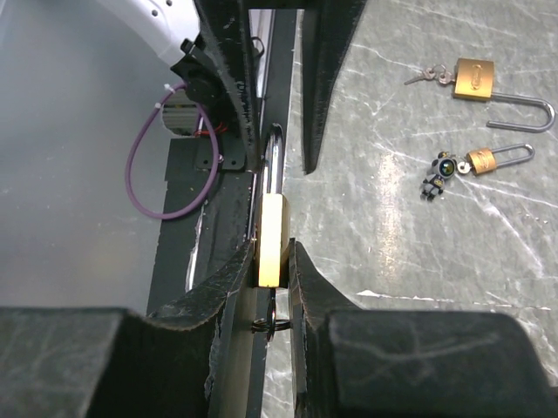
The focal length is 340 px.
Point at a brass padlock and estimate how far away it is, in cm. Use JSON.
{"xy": [475, 73], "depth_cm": 45.4}
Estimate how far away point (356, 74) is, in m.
0.49
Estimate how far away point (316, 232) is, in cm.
43.7
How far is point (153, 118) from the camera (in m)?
0.51
